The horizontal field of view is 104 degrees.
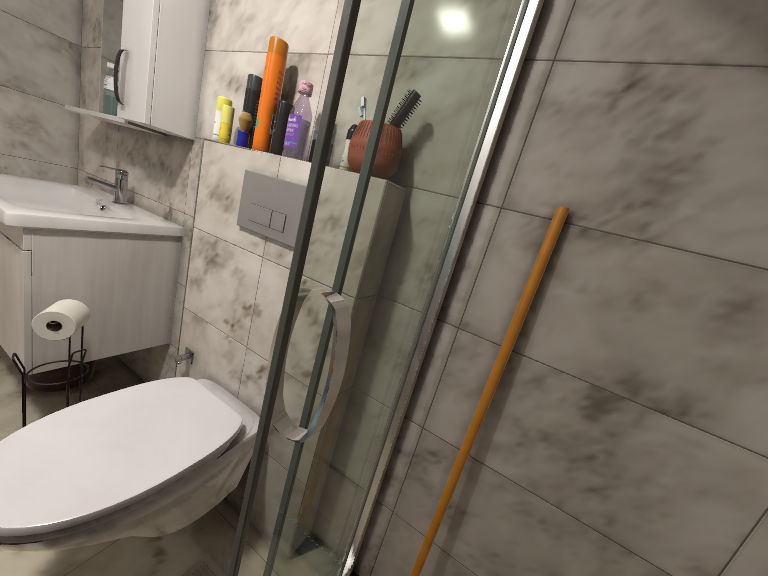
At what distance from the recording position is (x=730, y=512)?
1.792 ft

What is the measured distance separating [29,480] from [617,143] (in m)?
1.304

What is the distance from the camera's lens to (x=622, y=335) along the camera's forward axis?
1.961ft

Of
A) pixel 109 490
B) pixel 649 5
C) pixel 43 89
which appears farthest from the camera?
pixel 43 89

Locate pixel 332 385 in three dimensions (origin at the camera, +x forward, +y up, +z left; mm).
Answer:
(318, -103, 54)

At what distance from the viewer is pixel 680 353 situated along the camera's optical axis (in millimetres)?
559

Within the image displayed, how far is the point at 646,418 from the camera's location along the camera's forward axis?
0.591 m

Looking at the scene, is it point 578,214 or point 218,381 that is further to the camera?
point 218,381

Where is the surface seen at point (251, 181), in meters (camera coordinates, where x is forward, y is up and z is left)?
(0.873, 0.308, 0.384)

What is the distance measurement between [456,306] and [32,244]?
125.4 centimetres

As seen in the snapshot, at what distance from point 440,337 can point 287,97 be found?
0.863 metres

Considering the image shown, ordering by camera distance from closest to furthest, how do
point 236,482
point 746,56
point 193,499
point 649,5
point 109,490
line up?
point 746,56 < point 649,5 < point 109,490 < point 193,499 < point 236,482

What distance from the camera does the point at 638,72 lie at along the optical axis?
553 millimetres

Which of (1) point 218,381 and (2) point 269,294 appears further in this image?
(1) point 218,381

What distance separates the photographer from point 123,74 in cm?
105.3

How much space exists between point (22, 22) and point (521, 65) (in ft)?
7.121

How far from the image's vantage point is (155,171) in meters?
1.314

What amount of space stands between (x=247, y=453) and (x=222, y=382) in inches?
10.26

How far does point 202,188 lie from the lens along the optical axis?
99.8 cm

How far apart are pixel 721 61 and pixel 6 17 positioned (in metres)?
2.489

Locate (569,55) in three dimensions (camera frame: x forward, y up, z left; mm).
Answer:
(598, 461, -368)

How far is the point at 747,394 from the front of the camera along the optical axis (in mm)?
523

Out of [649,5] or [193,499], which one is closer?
[649,5]
